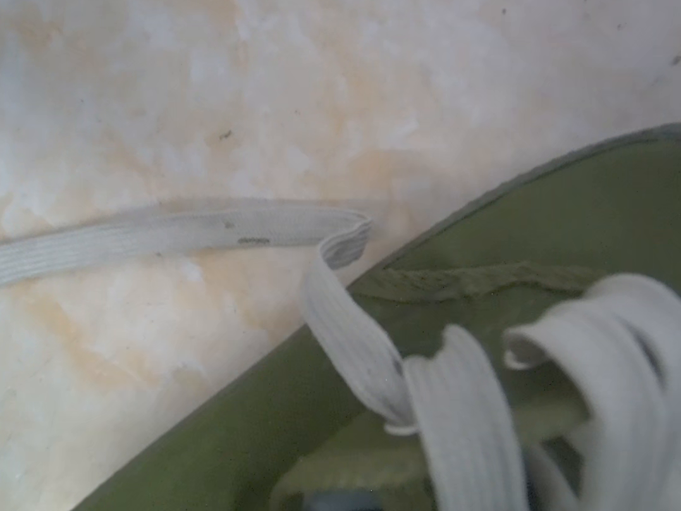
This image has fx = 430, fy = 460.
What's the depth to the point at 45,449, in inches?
4.9 in, roughly.
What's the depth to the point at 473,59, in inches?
5.7 in, roughly.
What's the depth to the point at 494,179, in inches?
5.5 in, roughly.
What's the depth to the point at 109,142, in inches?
5.4 in, roughly.
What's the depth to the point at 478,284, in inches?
4.5 in, roughly.
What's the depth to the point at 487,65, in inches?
5.7 in, roughly.
